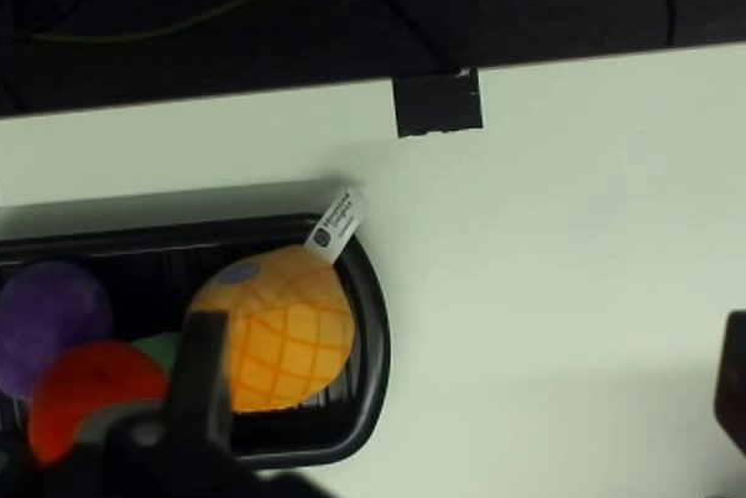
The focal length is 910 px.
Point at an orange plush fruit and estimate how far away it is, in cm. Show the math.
Pixel: (291, 337)
Opposite edges: (245, 259), (312, 395)
Apparent size = √((312 - 245)² + (395 - 259)²) = 152 px
True size ≈ 8.1 cm
Distance = focal length × true size / apparent size = 910 × 8.1 / 152 = 48.5 cm
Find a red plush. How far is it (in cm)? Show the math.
Pixel: (93, 378)
Opposite edges: (27, 425), (150, 355)
Apparent size = √((150 - 27)² + (425 - 355)²) = 142 px
True size ≈ 7.1 cm
Distance = focal length × true size / apparent size = 910 × 7.1 / 142 = 45.5 cm
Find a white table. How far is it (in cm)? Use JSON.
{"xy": [551, 226], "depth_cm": 54.3}
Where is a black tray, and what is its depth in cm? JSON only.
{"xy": [149, 274], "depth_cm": 53.3}
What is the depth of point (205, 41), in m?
1.302
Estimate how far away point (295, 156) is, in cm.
53.4
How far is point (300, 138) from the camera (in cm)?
53.2
